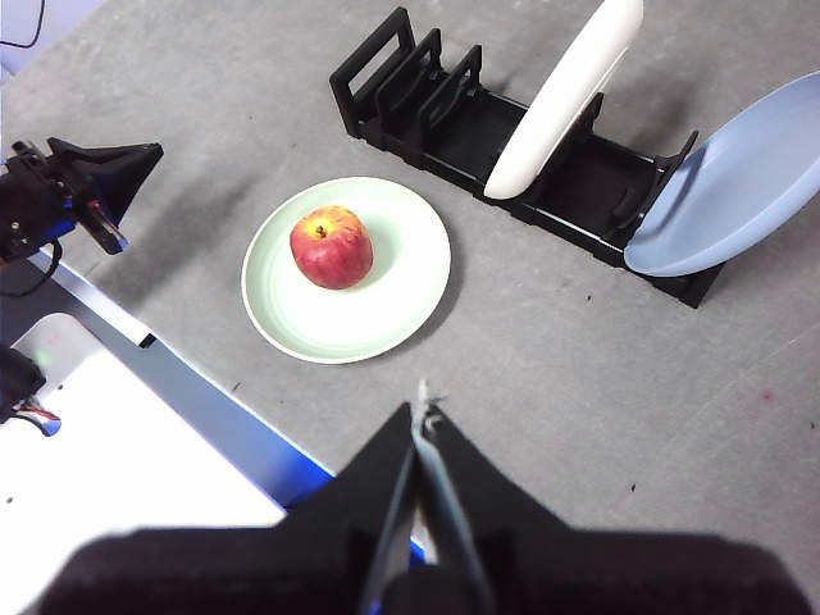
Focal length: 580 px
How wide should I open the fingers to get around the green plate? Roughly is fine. approximately 8 inches
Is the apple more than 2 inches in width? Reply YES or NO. YES
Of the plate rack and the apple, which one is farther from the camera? the plate rack
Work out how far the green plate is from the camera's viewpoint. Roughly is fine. approximately 22 inches
